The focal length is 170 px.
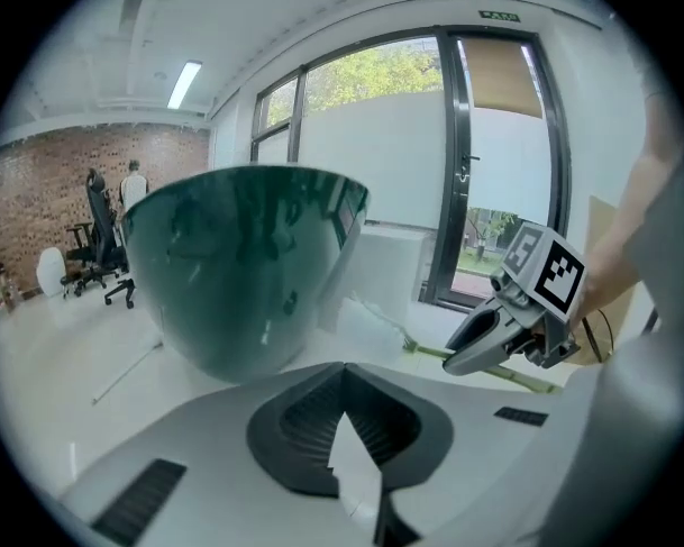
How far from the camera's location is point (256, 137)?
2417mm

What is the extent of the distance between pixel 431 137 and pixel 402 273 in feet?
4.573

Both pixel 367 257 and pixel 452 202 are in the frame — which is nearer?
pixel 367 257

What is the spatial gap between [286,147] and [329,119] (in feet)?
2.648

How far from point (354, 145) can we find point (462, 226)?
1.417 meters

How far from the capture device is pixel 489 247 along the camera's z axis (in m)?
1.374

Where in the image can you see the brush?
(371, 325)

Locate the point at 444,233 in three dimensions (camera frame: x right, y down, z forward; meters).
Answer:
(0.918, -0.368, 1.376)

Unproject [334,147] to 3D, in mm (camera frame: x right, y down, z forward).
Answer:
(-101, -1503, 1772)

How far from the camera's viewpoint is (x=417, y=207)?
144.6 cm

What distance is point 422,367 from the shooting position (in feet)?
2.870

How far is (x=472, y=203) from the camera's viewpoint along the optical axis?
125.3 cm

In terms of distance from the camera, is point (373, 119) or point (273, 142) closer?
point (373, 119)

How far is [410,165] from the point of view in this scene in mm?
1381

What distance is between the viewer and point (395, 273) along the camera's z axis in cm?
84.6

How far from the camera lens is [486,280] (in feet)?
4.768

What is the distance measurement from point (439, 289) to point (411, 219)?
0.779 metres

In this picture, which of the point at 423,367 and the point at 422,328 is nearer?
the point at 423,367
